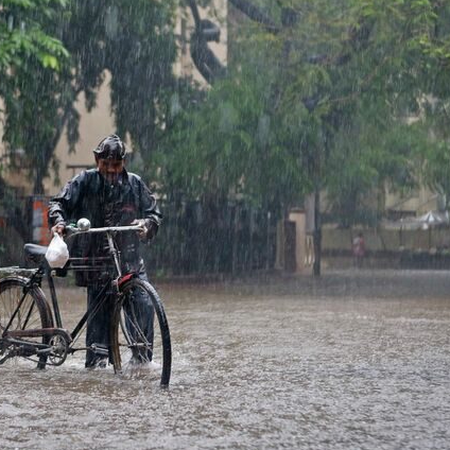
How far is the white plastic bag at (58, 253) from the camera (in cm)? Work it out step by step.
Endpoints: (57, 233), (57, 268)
Actual size ≈ 24.8 cm
Size in the image = 268 − 233 = 35 px
Focal length ≈ 1200 px
Distance = focal length × actual size / size in the image = 1200 × 24.8 / 35 = 850.3 cm
